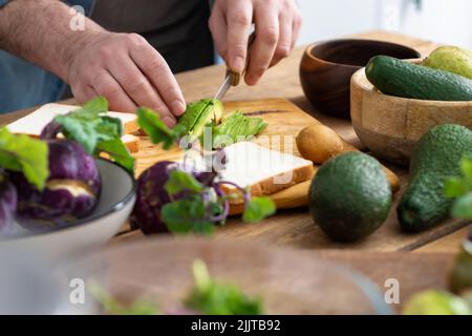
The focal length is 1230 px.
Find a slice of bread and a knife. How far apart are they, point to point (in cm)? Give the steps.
Slice of bread: pixel (58, 109), depth ≈ 138.6 cm
Knife: pixel (234, 76), depth ≈ 145.7 cm
Difference in the image plane ≈ 20.3 cm
Depth difference = 145.7 − 138.6 = 7.1 cm
Total distance = √(difference in the image plane² + depth difference²) = √(20.3² + 7.1²) = 21.5 cm
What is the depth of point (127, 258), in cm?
86.9
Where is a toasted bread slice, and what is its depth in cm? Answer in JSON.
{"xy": [260, 170], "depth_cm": 118.8}
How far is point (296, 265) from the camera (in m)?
0.867
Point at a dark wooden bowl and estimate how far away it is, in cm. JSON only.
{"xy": [340, 70], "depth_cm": 140.4}
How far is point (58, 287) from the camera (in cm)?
89.8
